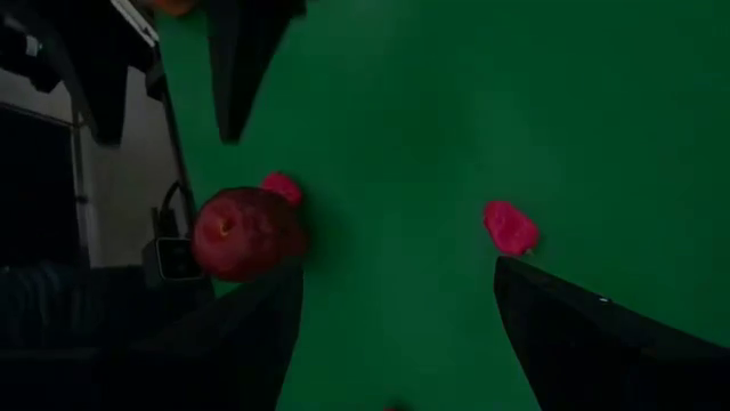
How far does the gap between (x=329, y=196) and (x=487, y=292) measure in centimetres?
14.9

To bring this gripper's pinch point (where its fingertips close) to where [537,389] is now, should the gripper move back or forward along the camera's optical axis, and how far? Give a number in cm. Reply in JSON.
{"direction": "back", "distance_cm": 2.3}

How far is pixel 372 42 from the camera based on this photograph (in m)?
0.319

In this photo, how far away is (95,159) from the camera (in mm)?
2226

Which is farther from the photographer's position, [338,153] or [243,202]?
[338,153]

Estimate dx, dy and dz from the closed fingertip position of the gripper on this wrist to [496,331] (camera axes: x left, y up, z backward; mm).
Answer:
(-73, -62, -130)

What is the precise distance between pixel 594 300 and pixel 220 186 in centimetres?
36.9

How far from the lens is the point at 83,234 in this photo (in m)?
2.025

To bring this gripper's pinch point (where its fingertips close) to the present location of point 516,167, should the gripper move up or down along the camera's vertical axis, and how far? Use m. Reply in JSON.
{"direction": "up", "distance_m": 0.046}

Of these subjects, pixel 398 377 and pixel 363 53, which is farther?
pixel 363 53

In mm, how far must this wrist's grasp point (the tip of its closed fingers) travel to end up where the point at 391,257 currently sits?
174

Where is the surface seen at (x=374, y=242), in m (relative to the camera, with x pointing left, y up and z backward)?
(-0.005, -0.027, -0.290)

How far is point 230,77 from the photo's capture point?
163 millimetres

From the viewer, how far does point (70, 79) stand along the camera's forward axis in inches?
7.22

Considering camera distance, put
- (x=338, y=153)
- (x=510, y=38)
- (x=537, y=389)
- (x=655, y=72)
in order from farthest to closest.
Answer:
(x=338, y=153) > (x=510, y=38) > (x=655, y=72) > (x=537, y=389)

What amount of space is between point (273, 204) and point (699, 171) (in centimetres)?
26.2

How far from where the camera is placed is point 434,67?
0.288 m

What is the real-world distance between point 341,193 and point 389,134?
0.063m

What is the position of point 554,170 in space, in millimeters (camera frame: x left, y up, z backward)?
(-120, 24, -237)

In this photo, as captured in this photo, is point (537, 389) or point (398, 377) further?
point (398, 377)

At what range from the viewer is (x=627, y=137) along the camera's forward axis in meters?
0.221

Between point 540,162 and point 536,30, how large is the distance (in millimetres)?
95

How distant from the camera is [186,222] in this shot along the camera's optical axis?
39.4 centimetres

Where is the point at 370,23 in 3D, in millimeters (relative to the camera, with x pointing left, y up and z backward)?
(-2, 162, -324)

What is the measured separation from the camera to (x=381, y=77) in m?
0.310

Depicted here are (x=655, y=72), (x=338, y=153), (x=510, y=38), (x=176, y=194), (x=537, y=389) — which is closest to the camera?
(x=537, y=389)

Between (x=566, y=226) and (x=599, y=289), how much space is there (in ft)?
0.133
